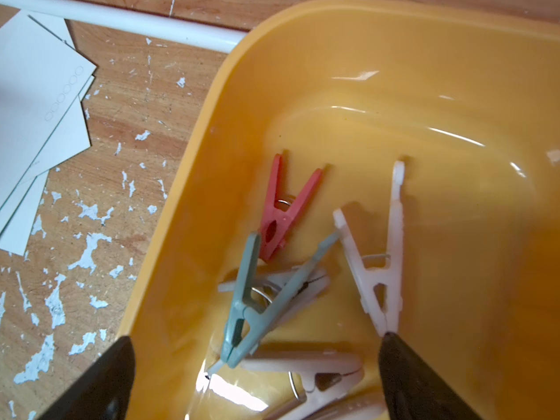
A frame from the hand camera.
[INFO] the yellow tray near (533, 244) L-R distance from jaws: 12.5 centimeters to the right
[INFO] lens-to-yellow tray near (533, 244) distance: 13.6 centimeters
